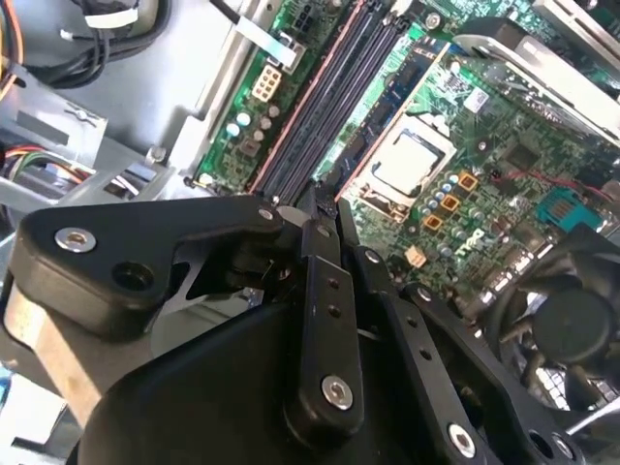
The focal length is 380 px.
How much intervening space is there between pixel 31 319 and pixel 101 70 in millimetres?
204

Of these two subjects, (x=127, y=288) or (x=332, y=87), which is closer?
(x=127, y=288)

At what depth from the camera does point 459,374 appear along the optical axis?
9.7cm

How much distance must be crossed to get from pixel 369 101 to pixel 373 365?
0.197 metres

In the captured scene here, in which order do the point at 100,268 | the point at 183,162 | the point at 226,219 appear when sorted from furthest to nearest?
the point at 183,162
the point at 226,219
the point at 100,268

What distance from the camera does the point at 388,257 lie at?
11.77 inches

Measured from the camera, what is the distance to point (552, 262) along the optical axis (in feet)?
0.773

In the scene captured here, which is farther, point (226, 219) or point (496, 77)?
point (496, 77)

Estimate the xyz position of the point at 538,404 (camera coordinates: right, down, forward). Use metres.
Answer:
(0.053, 0.040, 0.088)

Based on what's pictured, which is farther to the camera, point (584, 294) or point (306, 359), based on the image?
point (584, 294)

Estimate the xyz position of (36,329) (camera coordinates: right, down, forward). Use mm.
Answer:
(-49, 18, 68)

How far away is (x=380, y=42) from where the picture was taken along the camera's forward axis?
222mm

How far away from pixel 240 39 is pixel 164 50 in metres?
0.050

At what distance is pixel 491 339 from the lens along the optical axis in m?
0.249

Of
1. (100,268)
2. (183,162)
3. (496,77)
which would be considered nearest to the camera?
(100,268)

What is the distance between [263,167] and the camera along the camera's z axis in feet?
0.825

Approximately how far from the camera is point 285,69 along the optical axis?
22.5 cm

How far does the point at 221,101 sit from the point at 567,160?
9.48 inches

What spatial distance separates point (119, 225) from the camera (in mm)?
78

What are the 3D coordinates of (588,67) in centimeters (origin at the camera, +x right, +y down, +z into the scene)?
(17.1, -10.1, 23.2)

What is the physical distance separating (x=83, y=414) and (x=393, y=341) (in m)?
0.061

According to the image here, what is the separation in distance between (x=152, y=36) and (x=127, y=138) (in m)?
0.072

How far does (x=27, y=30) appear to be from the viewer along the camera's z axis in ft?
0.761
